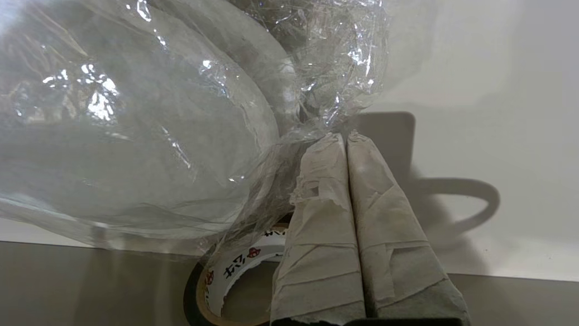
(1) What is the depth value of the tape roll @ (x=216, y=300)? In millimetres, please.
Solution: 173 millimetres
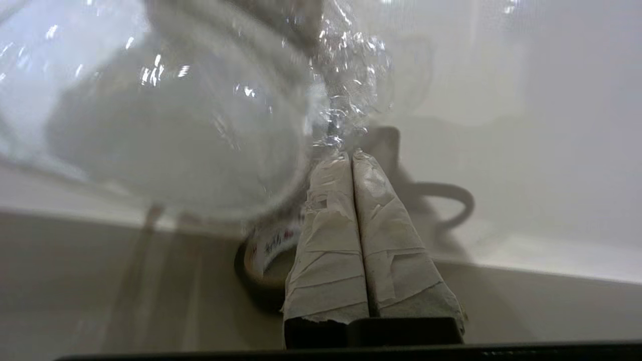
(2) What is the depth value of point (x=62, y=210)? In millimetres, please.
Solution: 174 millimetres
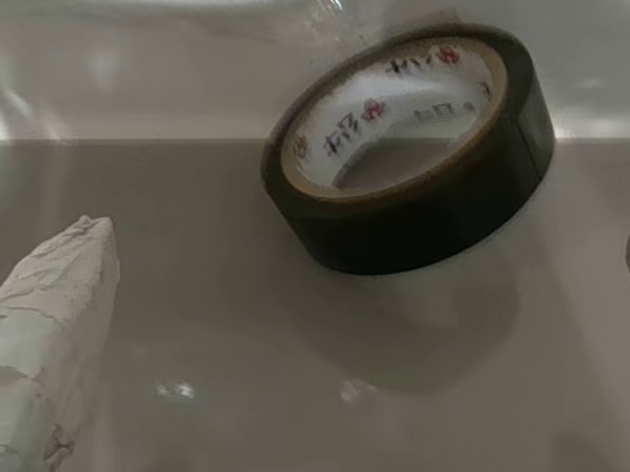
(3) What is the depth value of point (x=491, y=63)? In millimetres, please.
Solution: 177 millimetres
